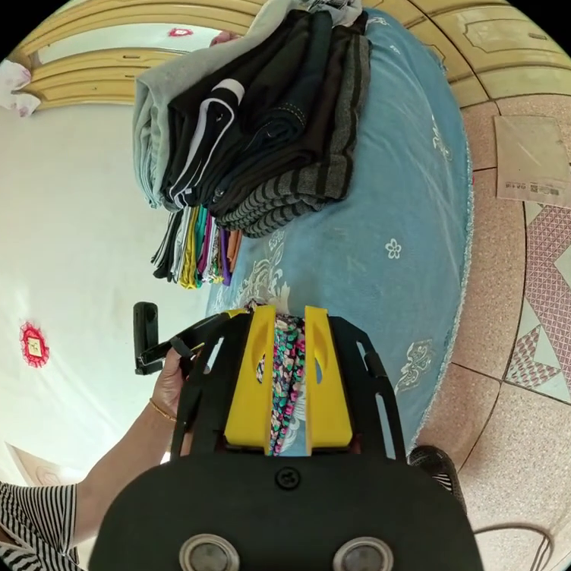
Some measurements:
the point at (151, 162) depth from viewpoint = 0.302 m.
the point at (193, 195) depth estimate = 0.433 m.
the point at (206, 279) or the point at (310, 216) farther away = The point at (206, 279).
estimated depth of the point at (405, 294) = 0.264 m.
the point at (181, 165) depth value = 0.278 m.
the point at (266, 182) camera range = 0.279 m.
